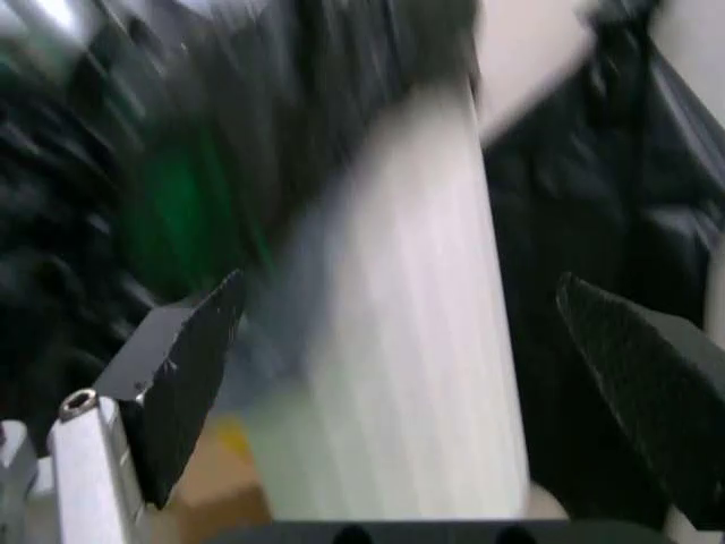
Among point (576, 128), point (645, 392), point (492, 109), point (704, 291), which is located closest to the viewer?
point (645, 392)

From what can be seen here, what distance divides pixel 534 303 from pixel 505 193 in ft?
0.314

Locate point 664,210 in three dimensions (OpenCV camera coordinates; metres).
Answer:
(0.248, -0.040, 0.298)

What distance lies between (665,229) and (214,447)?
628mm

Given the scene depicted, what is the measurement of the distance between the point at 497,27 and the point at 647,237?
29.8 cm

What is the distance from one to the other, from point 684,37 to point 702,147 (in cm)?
11.2

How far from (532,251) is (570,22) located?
20.8 cm

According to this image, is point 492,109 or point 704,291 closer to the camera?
point 704,291

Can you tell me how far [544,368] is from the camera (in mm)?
402

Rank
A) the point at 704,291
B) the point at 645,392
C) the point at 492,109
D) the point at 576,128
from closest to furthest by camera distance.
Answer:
the point at 645,392 < the point at 704,291 < the point at 576,128 < the point at 492,109

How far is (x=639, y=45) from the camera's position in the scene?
1.093 feet

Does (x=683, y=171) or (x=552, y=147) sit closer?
(x=683, y=171)

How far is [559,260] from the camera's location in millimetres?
383

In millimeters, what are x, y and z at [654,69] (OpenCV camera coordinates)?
(260, -136, 323)

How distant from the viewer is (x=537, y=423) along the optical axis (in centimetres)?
40.8

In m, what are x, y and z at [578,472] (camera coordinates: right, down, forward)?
(0.223, 0.149, 0.374)

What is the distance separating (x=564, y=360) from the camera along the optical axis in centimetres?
38.9

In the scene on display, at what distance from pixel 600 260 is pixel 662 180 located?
0.070 m

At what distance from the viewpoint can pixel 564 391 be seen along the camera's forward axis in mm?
389

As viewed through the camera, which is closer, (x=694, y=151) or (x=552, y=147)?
(x=694, y=151)

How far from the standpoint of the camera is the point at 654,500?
12.17 inches

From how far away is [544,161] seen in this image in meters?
0.383

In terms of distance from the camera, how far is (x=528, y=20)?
1.518ft
